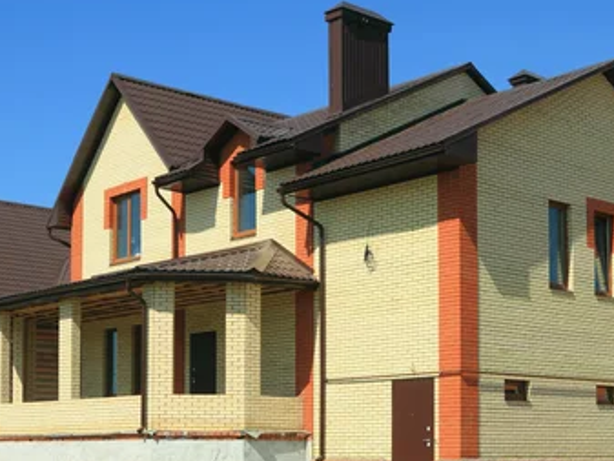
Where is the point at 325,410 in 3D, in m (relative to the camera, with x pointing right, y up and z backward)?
(0.32, -3.14, -21.61)

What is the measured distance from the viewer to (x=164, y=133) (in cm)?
2619

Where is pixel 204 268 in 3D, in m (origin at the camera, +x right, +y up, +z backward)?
(-1.82, -0.68, -22.10)

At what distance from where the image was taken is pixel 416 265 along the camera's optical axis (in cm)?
2054

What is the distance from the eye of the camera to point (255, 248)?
75.1 feet

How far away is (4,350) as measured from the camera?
85.5 ft

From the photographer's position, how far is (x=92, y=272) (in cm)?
2775

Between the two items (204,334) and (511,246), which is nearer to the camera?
(511,246)

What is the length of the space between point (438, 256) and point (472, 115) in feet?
9.63

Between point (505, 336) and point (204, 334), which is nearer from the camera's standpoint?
point (505, 336)

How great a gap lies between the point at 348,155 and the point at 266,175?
6.40 ft

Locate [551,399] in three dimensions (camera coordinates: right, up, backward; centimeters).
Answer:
(416, -289, -2137)

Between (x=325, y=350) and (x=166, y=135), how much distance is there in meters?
6.80

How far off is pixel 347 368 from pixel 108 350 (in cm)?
766

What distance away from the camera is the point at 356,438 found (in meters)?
21.1

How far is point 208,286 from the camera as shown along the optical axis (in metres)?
21.9

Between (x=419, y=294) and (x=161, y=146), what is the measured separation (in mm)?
7747

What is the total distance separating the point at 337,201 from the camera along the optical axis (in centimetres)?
2205

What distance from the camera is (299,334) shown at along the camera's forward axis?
22.3m

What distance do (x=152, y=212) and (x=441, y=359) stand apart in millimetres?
8701
